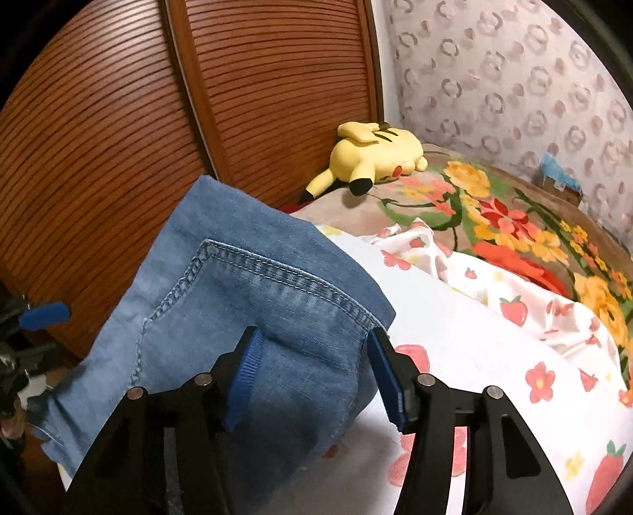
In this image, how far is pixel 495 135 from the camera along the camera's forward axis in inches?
41.48

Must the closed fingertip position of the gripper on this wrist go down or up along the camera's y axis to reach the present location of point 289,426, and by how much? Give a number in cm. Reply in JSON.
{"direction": "down", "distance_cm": 3.5}

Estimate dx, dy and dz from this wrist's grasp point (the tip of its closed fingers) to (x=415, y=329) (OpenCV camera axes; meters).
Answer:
(0.065, 0.002, 0.019)

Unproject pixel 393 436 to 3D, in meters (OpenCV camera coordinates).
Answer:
(0.044, 0.091, 0.107)

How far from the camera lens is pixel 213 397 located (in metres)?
0.07

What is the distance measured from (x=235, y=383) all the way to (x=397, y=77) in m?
1.95

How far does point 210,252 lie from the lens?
0.427 feet

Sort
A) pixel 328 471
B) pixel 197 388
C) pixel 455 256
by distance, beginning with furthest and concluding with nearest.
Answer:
pixel 455 256, pixel 328 471, pixel 197 388

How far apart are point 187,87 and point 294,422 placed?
1.988 feet

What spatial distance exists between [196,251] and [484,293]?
1.596 ft

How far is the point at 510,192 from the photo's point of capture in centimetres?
65.2

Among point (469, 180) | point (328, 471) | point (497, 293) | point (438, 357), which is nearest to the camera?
point (328, 471)

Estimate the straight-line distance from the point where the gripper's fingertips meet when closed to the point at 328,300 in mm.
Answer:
29

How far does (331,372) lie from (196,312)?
0.08 m

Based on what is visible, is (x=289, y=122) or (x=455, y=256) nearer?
(x=455, y=256)

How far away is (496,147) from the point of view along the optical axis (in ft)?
3.61

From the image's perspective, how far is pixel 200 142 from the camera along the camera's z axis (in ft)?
1.60

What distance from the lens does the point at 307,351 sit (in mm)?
110

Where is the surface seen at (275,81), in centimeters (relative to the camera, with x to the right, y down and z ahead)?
(-10.0, -49.5, 49.5)

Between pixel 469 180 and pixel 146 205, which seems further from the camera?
pixel 469 180

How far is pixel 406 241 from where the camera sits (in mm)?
396

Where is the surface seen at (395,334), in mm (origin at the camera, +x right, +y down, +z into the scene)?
(52, 41, 148)

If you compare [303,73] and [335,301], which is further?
[303,73]

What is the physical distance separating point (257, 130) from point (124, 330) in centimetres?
57.6

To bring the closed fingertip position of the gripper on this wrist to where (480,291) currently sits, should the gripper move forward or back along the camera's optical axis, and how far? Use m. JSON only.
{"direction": "forward", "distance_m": 0.274}

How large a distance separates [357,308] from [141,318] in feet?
0.46

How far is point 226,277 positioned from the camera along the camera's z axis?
12.5 cm
